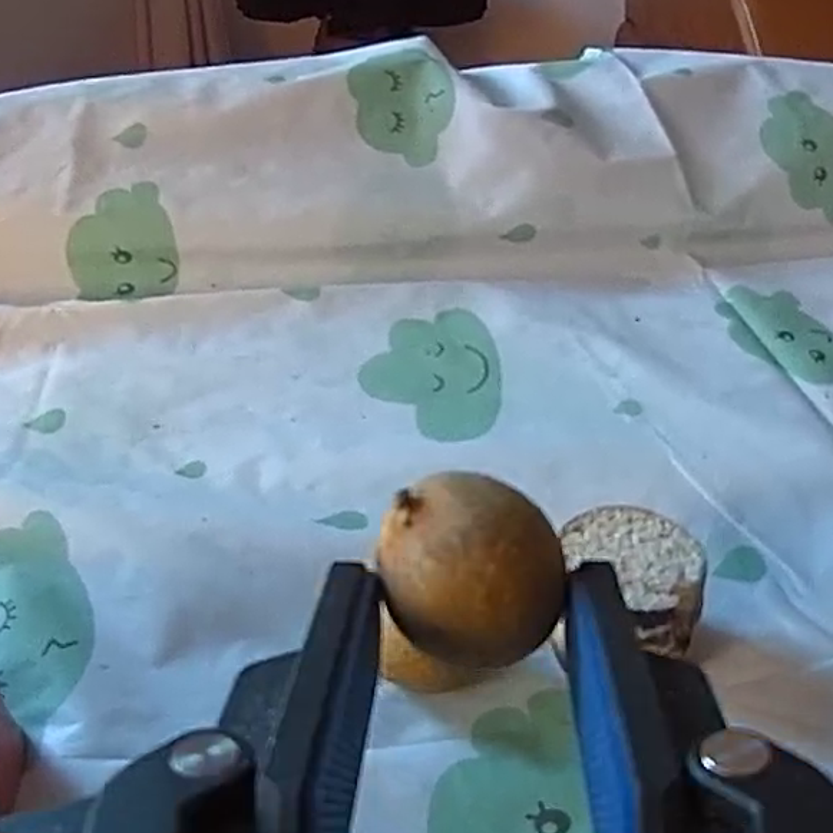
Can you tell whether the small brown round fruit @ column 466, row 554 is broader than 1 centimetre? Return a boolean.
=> true
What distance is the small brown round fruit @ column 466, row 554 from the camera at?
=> The small brown round fruit @ column 466, row 554 sits about 11.0 centimetres away.
